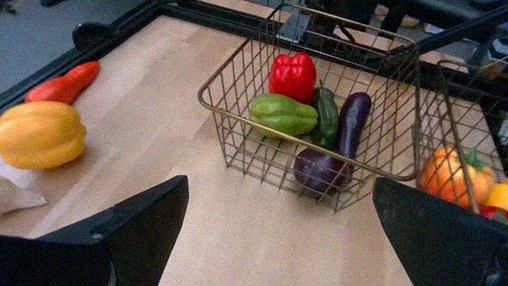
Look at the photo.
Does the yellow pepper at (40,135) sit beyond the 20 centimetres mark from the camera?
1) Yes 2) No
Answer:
1) Yes
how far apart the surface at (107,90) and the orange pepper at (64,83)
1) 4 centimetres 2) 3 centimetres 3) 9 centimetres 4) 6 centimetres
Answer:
4) 6 centimetres
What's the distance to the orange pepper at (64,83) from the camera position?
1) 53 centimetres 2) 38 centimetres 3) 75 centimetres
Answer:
2) 38 centimetres
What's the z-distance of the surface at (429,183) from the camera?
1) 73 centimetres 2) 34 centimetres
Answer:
2) 34 centimetres
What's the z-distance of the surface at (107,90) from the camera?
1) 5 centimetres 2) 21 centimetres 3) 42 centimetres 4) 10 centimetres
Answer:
3) 42 centimetres
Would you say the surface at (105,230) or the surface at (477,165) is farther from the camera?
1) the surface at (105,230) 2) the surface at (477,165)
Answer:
2) the surface at (477,165)
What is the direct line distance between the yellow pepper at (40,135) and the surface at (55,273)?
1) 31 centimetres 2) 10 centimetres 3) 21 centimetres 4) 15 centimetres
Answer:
1) 31 centimetres
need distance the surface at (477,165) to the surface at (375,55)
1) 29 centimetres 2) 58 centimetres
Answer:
1) 29 centimetres
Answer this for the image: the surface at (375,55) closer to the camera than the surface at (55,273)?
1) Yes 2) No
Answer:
2) No
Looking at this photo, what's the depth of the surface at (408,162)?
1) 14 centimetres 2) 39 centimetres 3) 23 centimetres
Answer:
2) 39 centimetres
